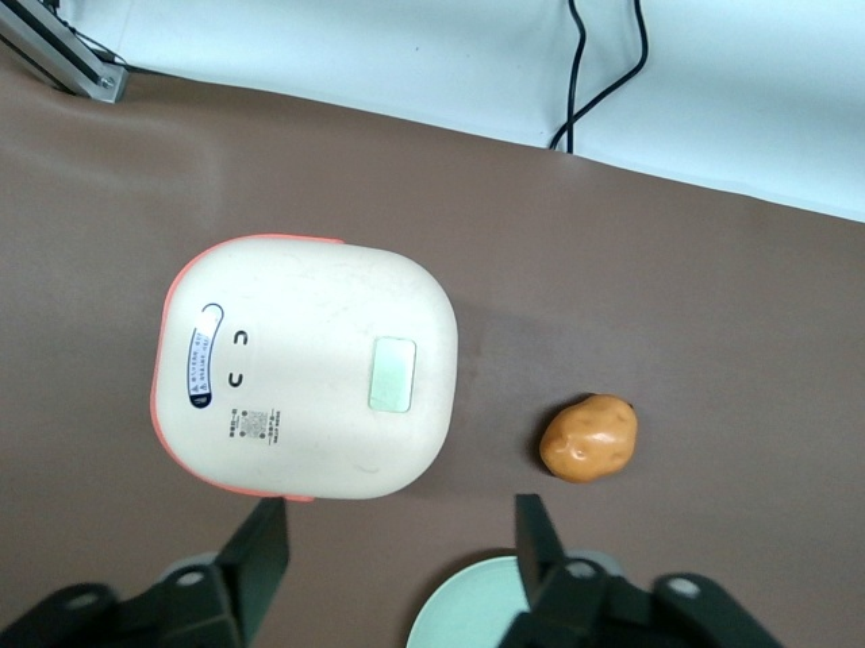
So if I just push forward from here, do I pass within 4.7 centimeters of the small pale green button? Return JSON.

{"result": true}

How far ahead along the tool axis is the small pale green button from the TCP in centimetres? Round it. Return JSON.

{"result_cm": 16}

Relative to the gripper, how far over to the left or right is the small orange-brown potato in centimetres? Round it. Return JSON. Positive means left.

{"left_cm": -14}

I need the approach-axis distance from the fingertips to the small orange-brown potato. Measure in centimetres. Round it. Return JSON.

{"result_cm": 28}

